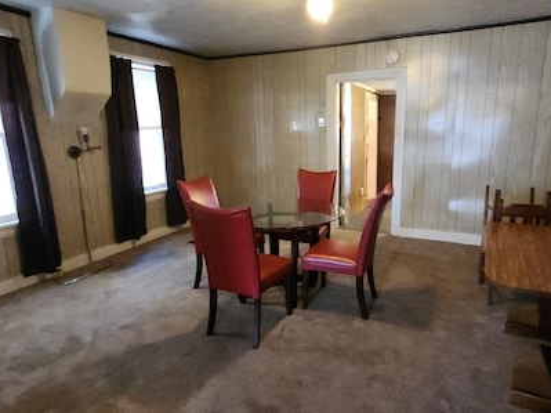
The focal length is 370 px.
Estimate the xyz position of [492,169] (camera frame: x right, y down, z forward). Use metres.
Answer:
(2.29, -0.39, 3.72)

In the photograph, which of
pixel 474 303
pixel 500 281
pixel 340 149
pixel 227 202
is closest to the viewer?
pixel 500 281

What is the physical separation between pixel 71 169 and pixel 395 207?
11.4 ft

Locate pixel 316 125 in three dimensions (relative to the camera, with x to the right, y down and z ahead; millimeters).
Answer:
(545, -1037, 4647)

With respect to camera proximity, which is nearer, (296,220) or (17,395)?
(17,395)

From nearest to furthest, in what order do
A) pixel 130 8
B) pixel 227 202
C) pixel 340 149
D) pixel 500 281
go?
pixel 500 281 < pixel 130 8 < pixel 340 149 < pixel 227 202

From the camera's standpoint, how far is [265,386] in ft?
6.27

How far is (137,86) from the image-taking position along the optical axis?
14.2ft

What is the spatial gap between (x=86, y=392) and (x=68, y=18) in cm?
286

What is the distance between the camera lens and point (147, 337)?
7.96 ft

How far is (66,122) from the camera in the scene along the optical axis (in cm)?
350

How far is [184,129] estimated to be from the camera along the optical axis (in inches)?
193

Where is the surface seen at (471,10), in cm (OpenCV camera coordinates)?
(169, -168, 305)

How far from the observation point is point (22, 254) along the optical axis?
3.29 m

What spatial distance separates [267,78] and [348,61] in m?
1.13

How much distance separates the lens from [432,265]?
3.36m

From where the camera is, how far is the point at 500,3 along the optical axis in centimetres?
288

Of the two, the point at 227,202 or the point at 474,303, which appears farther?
the point at 227,202

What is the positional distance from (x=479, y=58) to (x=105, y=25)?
3628 mm

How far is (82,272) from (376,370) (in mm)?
2875

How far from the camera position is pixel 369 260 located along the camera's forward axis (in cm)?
253

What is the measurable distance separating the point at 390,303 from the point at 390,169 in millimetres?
4324

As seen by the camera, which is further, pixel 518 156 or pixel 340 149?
pixel 340 149
